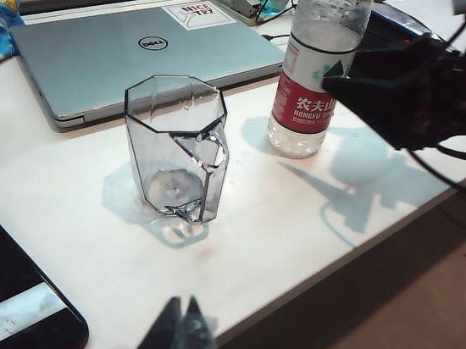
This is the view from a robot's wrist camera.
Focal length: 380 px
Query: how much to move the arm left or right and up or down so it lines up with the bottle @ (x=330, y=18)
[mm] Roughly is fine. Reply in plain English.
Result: That's 97 mm right and 27 mm up.
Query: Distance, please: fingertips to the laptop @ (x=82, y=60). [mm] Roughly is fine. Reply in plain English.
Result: Approximately 444 mm.
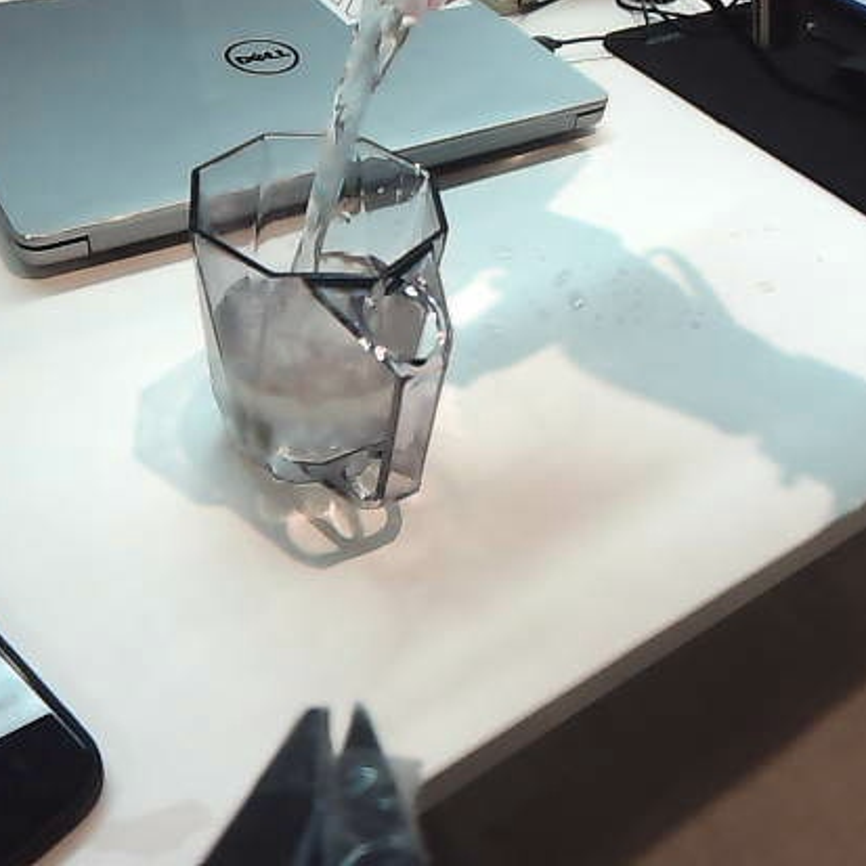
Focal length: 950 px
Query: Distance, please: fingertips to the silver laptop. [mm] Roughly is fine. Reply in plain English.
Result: Approximately 442 mm.
